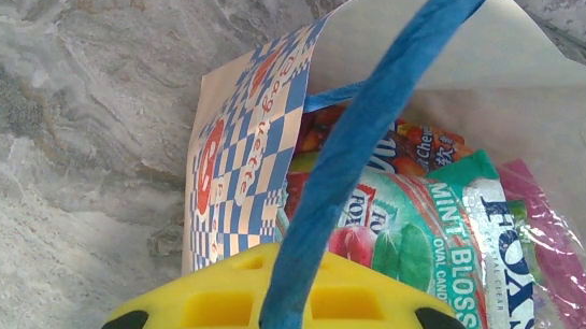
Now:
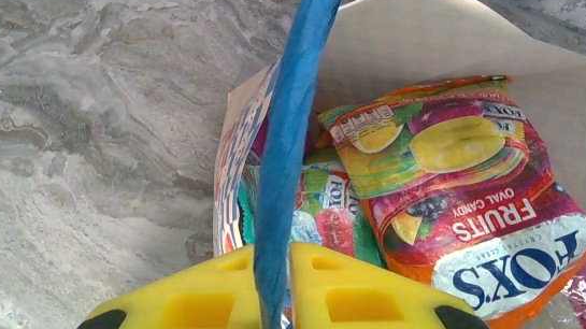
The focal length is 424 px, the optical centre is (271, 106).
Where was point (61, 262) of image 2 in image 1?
[2, 262]
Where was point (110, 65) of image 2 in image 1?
[68, 36]
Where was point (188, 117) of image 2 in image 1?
[157, 101]
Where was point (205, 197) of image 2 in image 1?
[172, 190]
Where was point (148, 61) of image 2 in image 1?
[114, 35]
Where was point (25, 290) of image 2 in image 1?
out of view
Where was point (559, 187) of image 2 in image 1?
moved
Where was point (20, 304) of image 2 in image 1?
out of view
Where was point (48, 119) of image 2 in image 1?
out of view
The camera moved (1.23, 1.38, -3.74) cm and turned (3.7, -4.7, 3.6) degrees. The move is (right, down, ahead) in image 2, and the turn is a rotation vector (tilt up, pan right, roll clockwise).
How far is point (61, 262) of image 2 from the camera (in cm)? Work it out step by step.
In image 1: (2, 262)
Lens distortion: small
With the camera's turn undone = (2, 262) rotated by (-3.7, 4.7, -3.6) degrees = (53, 301)
Shift in y = 301 - 262 = 39 px
Pixels from centre = 301 - 106 = 195 px
Depth = (focal length · move down - pixels from centre · move ahead) / shift = (424 · 1.38 - 195 · (-3.74)) / 39 = (585.12 - (-729.3)) / 39 = 1314.42 / 39 = 33.7 cm
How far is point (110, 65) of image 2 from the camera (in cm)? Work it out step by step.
In image 1: (68, 36)
Lens distortion: small
With the camera's turn undone = (68, 36) rotated by (-3.7, 4.7, -3.6) degrees = (108, 77)
Shift in y = 77 - 65 = 12 px
Pixels from centre = 77 - 106 = -29 px
Depth = (focal length · move down - pixels from centre · move ahead) / shift = (424 · 1.38 - (-29) · (-3.74)) / 12 = (585.12 - 108.46) / 12 = 476.66 / 12 = 39.7 cm
